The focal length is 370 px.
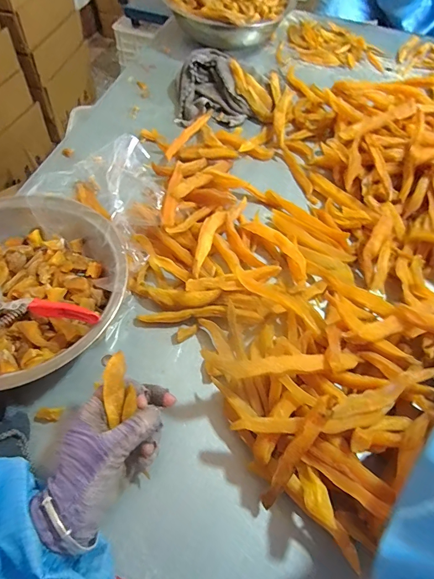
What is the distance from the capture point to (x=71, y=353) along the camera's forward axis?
0.378m

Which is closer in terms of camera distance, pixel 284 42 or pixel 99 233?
pixel 99 233

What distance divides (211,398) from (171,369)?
0.060m

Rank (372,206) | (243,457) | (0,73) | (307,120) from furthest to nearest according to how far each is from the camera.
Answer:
(0,73) > (307,120) > (372,206) > (243,457)

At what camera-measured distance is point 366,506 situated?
1.048 ft

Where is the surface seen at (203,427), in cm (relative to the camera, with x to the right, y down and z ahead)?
(-1.5, 15.3, 40.7)

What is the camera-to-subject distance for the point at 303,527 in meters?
0.361

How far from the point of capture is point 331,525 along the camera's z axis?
31.0 cm

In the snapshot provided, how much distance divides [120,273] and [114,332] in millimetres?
79

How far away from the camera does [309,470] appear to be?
0.353m

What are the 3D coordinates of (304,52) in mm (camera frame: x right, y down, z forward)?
(196, -532, 836)

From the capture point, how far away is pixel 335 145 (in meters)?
0.587

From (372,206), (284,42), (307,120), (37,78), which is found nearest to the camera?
(372,206)

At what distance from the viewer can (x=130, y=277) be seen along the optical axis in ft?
1.594

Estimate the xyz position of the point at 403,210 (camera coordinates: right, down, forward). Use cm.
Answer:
(29.0, -12.2, 57.3)

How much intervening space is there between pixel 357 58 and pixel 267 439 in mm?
869

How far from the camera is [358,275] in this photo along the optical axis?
0.532m

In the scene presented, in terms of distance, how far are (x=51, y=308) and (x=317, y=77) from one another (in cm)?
77.3

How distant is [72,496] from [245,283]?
0.288 m

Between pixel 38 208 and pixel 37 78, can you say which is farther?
pixel 37 78

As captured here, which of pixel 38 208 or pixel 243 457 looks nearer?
pixel 243 457

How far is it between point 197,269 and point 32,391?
0.782ft

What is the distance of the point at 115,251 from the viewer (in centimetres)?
46.0
